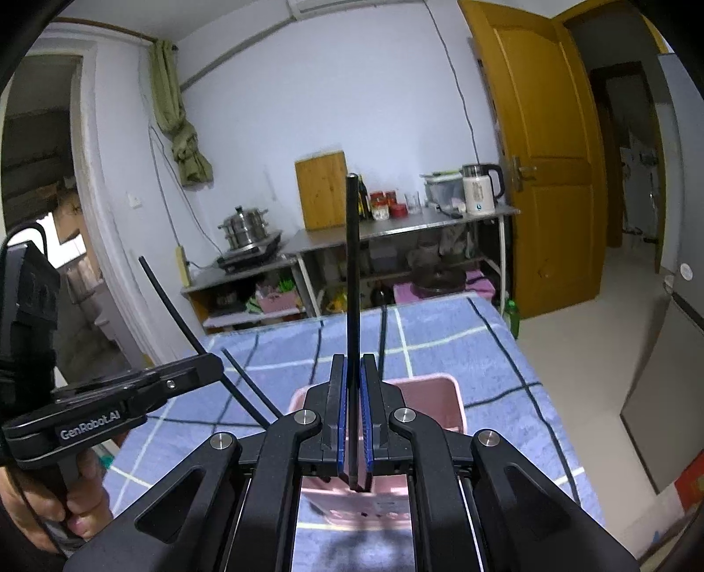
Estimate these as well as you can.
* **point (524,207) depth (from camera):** 113 centimetres
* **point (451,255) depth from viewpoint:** 148 centimetres
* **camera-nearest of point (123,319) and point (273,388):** point (273,388)
